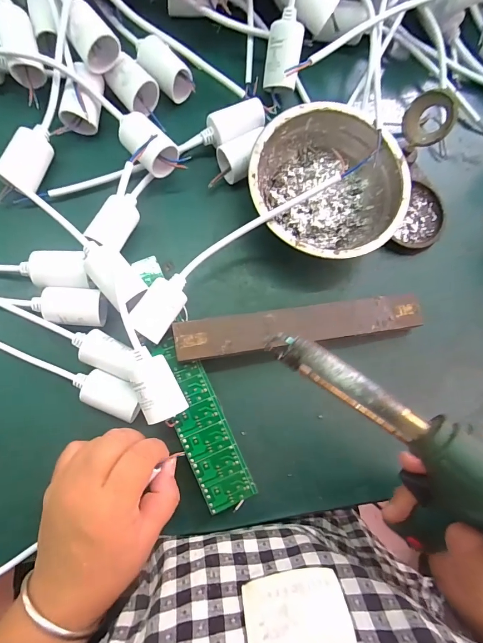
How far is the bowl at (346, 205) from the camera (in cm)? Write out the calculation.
Edge pixels: (247, 180), (411, 180)
True size ~ 13.8 cm
Size in pixels = 411 - 247 = 164 px
Focal length ~ 350 px
Distance = focal length * true size / size in pixels = 350 * 13.8 / 164 = 29.5 cm
